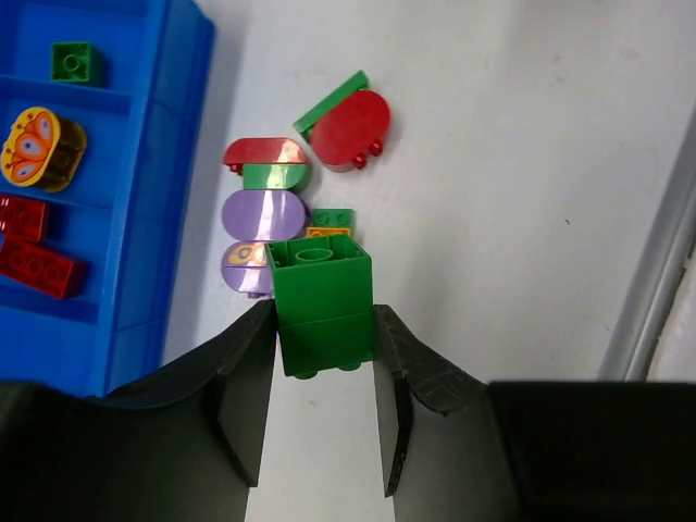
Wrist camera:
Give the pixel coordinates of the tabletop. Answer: (522, 163)
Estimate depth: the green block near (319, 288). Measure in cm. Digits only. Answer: 13.5
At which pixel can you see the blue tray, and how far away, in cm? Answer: (179, 174), 34.1 cm
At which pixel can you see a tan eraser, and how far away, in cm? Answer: No tan eraser visible
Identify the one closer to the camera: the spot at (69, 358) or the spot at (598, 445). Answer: spot at (598, 445)
